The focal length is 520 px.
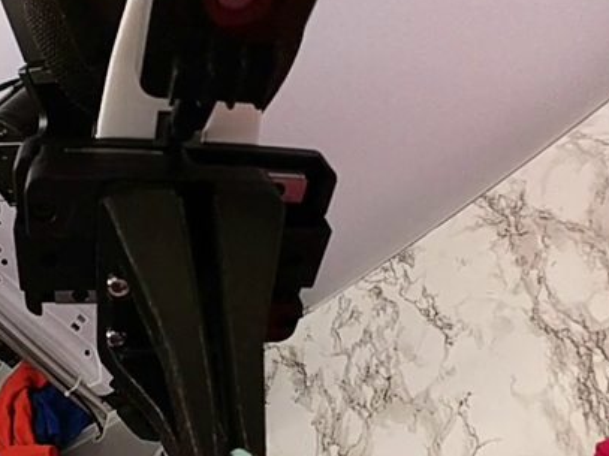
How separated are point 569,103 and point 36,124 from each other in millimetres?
653

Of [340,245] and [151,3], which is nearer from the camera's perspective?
[151,3]

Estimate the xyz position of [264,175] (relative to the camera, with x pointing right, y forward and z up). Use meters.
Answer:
(-0.012, 0.148, 0.015)

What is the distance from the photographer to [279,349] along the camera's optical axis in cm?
62.1

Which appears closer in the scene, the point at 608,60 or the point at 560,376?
the point at 560,376

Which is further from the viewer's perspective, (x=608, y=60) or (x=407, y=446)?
(x=608, y=60)

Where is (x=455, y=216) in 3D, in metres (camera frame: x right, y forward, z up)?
(0.180, 0.599, 0.015)

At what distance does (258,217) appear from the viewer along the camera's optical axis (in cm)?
13.7

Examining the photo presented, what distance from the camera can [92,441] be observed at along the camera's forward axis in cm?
71.7

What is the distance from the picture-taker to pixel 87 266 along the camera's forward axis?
14.9 centimetres

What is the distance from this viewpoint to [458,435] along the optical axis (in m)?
0.37

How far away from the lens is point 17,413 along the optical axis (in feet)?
2.46

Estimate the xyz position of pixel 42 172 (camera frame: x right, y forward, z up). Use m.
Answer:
(-0.069, 0.125, 0.016)

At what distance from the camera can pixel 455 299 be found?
1.609 ft

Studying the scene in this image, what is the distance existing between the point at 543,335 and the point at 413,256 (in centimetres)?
22.3

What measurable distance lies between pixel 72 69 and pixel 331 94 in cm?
46.1

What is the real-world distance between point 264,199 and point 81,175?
50 millimetres

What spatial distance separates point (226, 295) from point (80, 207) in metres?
0.05

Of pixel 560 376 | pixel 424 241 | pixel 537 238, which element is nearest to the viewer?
pixel 560 376

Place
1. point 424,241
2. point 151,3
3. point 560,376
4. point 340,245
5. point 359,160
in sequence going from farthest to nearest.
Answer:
point 340,245 > point 359,160 > point 424,241 > point 560,376 > point 151,3

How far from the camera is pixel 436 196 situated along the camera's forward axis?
0.68 m

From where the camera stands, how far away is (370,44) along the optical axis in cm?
59.1

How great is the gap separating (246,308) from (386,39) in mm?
543
